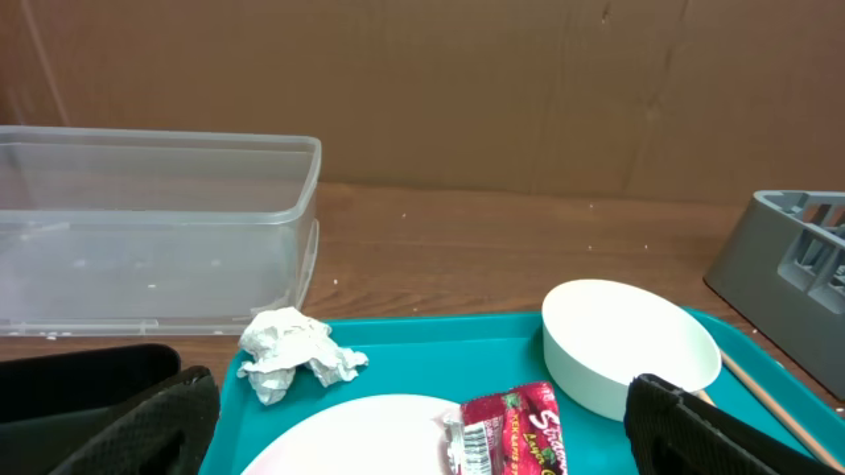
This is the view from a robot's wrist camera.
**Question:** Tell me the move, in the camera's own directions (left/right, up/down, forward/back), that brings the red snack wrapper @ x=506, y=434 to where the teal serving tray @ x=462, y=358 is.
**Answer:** left: 15 mm / up: 15 mm / forward: 96 mm

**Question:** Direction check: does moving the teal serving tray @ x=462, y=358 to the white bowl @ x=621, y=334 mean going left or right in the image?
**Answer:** right

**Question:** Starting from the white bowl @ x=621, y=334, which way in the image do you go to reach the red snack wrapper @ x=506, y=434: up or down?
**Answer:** down

